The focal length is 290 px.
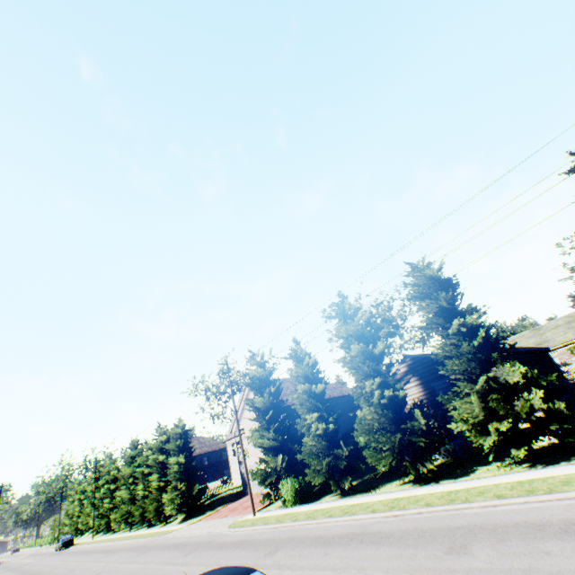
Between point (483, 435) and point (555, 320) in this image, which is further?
point (555, 320)

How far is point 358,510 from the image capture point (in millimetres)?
13516

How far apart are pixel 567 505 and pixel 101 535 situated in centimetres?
6932

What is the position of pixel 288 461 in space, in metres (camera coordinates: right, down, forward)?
(0.11, 14.30, 23.66)

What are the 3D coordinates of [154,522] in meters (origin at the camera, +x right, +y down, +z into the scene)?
(-15.53, 27.53, 33.69)

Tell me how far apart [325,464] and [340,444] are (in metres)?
1.56

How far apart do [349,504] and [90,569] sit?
21.8 meters

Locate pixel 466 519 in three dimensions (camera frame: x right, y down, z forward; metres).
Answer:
(5.65, 7.32, 9.06)

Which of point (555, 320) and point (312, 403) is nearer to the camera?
point (312, 403)

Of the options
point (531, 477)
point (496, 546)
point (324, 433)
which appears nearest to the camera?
point (496, 546)

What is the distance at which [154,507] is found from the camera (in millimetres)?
34156

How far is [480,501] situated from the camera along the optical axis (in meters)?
9.80

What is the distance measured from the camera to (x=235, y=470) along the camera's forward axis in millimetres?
42219

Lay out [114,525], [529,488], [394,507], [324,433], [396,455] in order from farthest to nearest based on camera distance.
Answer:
[114,525] > [324,433] > [396,455] > [394,507] > [529,488]

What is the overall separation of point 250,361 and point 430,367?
15.0 meters

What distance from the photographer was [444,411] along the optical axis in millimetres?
18344

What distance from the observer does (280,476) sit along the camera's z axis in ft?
73.6

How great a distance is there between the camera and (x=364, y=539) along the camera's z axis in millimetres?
10148

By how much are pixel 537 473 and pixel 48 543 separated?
114m

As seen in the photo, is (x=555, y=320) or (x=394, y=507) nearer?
(x=394, y=507)

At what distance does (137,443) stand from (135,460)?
2.44 m

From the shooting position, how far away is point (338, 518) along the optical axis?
13.4 m

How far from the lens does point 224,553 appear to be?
14.1 meters
